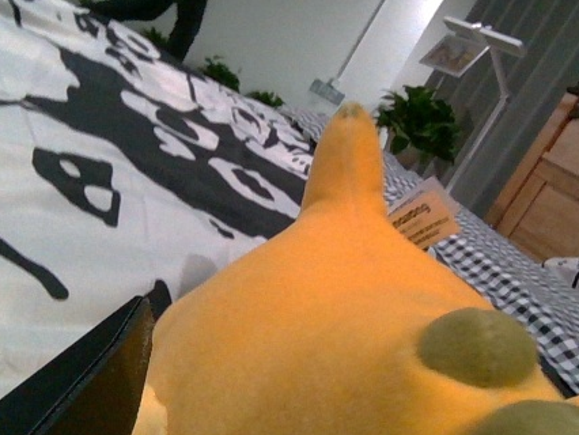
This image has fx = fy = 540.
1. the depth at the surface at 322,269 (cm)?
Around 15.5 cm.
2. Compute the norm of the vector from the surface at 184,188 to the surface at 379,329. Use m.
Around 0.363 m.
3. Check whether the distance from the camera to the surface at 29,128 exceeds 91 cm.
No.
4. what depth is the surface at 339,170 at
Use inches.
Around 8.5 in.
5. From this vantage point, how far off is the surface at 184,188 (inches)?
Around 17.7 in.
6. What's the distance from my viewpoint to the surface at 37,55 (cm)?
Around 58.7 cm.
